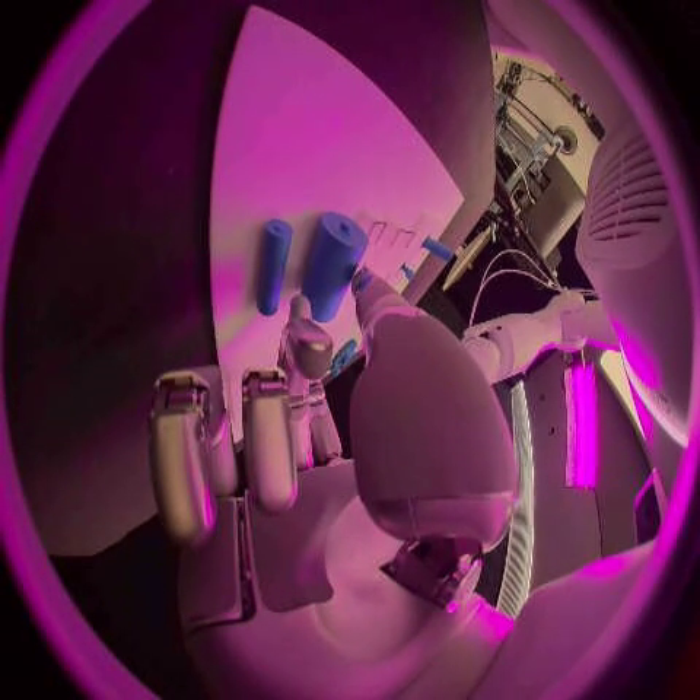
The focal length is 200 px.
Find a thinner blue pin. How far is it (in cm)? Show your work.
Pixel: (273, 264)
Edges: (267, 315), (278, 218)
Span in the image = √((278 − 267)² + (315 − 218)²) = 98 px
Real span ≈ 5.0 cm
Distance = focal length × real span / span in the image = 200 × 5.0 / 98 = 10.2 cm
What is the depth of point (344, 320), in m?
0.281
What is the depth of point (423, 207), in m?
0.206
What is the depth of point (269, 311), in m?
0.120
